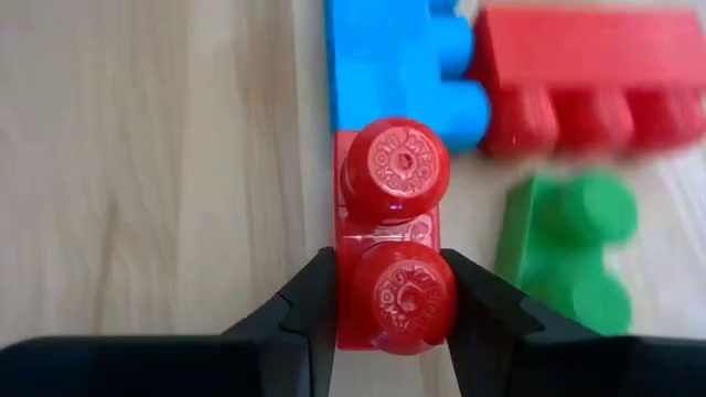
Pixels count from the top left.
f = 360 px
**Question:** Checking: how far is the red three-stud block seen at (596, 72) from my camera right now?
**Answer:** Looking through the camera, the red three-stud block seen at (596, 72) is about 13.4 centimetres away.

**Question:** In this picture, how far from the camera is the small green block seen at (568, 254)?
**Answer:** The small green block seen at (568, 254) appears at a camera distance of 11.1 centimetres.

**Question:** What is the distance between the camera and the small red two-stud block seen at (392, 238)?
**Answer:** The camera is separated from the small red two-stud block seen at (392, 238) by 9.0 centimetres.

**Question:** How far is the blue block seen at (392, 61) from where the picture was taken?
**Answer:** The depth of the blue block seen at (392, 61) is 12.5 centimetres.

